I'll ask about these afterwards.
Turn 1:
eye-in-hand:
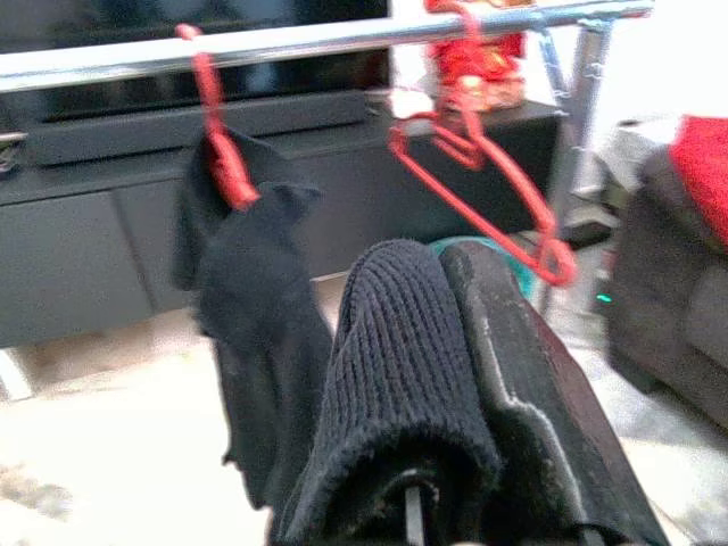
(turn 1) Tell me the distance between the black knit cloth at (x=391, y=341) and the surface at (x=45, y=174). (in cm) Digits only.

111.3

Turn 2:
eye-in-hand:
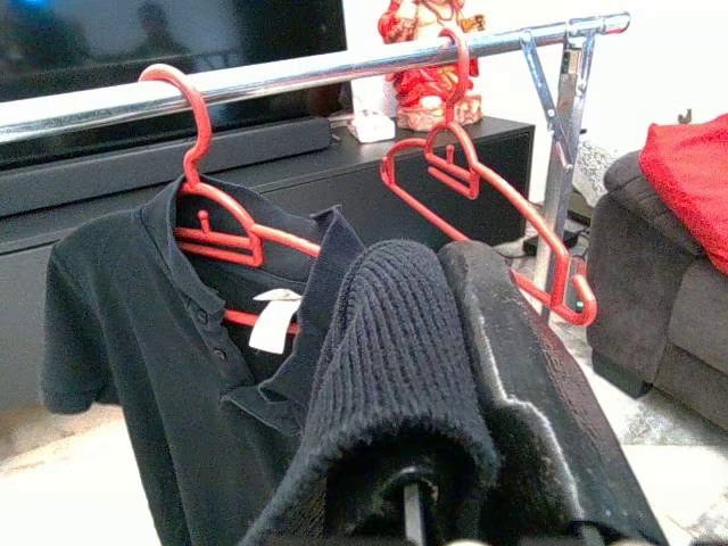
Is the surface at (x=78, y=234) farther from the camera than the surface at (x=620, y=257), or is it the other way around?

surface at (x=620, y=257)

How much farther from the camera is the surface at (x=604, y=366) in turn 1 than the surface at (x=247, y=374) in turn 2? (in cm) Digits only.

77.6

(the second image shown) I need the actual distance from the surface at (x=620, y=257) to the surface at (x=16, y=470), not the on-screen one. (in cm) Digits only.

138.1

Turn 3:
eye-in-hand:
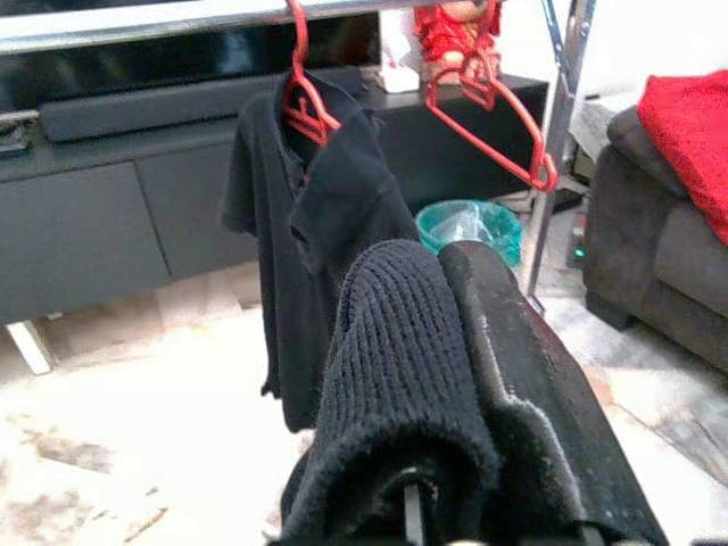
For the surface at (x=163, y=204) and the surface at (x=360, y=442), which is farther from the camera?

surface at (x=163, y=204)

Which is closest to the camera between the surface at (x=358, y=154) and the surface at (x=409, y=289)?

surface at (x=409, y=289)

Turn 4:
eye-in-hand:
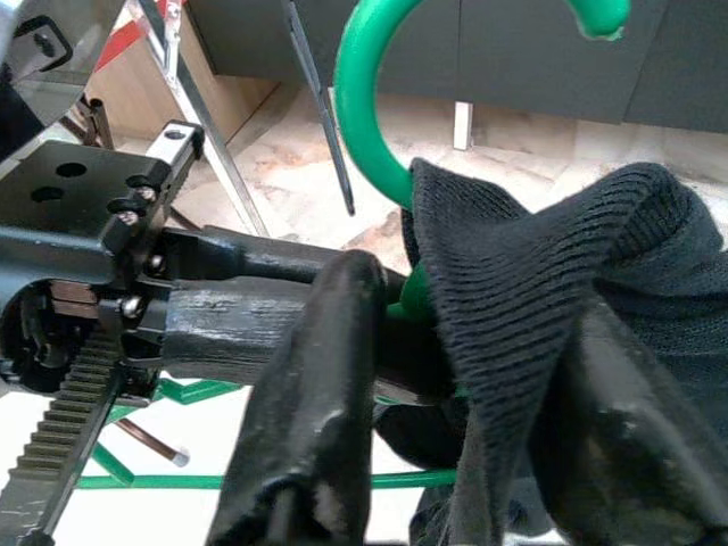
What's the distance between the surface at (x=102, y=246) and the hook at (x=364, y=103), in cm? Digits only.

6.2

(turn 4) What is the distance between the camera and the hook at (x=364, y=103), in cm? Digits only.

8.2

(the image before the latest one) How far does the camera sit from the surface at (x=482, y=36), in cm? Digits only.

133.8

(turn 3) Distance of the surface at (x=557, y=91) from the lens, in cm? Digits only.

68.2

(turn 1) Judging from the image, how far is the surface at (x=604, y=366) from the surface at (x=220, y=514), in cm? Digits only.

91.7

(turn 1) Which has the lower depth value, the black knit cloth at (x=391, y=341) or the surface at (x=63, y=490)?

black knit cloth at (x=391, y=341)

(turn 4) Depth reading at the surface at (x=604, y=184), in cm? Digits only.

7.3

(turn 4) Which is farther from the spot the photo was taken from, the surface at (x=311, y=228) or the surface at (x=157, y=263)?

surface at (x=311, y=228)

